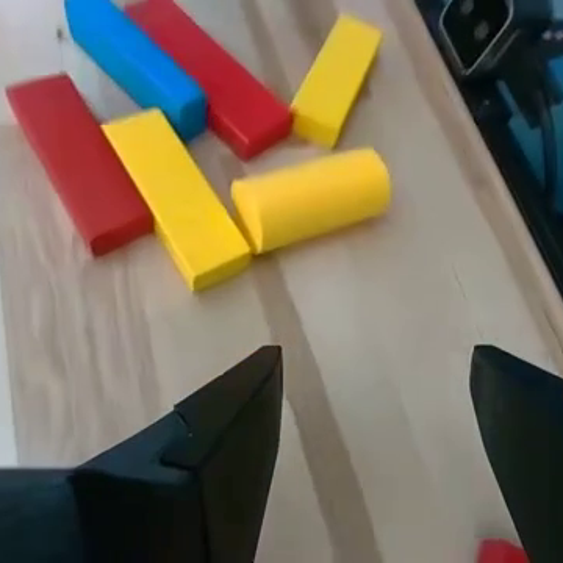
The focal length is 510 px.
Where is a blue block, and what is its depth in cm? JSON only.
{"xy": [110, 38], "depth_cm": 20.9}
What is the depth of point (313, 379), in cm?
19.4
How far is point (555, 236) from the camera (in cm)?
25.1
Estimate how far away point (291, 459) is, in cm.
18.0
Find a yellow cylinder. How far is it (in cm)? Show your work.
Location: (297, 202)
Edge pixels: (239, 219), (389, 179)
Size in pixels = √((389 − 239)² + (219 − 179)²) = 155 px
Real size ≈ 6.3 cm
Distance from the camera = focal length × real size / size in pixels = 510 × 6.3 / 155 = 20.7 cm
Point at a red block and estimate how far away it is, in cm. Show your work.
Location: (93, 185)
Edge pixels: (50, 176), (108, 144)
Size in pixels = √((108 − 50)² + (176 − 144)²) = 66 px
Real size ≈ 2.4 cm
Distance from the camera = focal length × real size / size in pixels = 510 × 2.4 / 66 = 18.5 cm
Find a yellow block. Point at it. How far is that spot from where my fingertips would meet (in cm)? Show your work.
Where the fingertips would meet: at (374, 375), depth ≈ 11.0 cm
Yellow block: at (196, 229), depth ≈ 19.0 cm
Ahead = object depth − fingertip depth = 19.0 − 11.0 = 8.0 cm
Right of the fingertips ≈ -6.0 cm
Down from the fingertips ≈ -4.1 cm
Total distance = √(ahead² + right² + down²) = √(8.0² + (-6.0)² + (-4.1)²) = 10.8 cm
